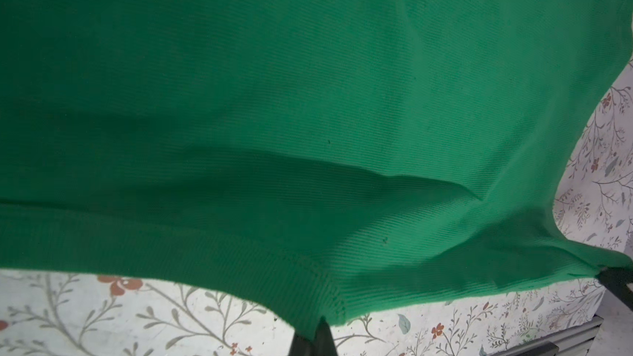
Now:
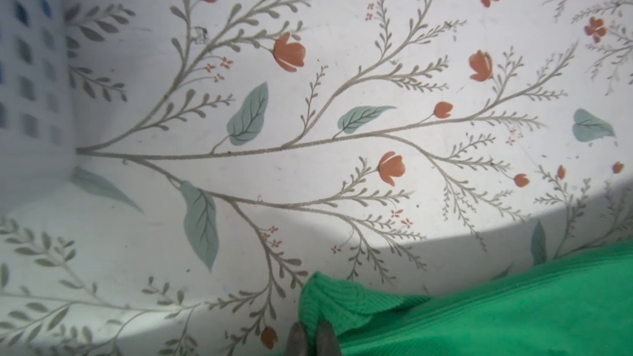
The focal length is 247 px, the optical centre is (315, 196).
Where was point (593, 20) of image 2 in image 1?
out of view
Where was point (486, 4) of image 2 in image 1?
out of view
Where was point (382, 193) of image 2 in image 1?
out of view
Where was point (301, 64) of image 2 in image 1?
out of view
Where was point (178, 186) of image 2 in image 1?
out of view
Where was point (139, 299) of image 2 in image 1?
out of view
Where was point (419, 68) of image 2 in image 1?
out of view
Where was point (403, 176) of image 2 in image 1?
out of view
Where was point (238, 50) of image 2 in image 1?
out of view
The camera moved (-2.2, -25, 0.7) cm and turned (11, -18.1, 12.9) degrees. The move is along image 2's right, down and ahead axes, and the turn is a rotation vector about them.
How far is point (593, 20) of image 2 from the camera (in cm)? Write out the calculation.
Same point in image 1: out of view, so can't triangulate
Estimated depth ≈ 14.5 cm
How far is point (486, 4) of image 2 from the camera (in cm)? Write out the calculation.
Same point in image 1: out of view, so can't triangulate
Estimated depth ≈ 13.5 cm
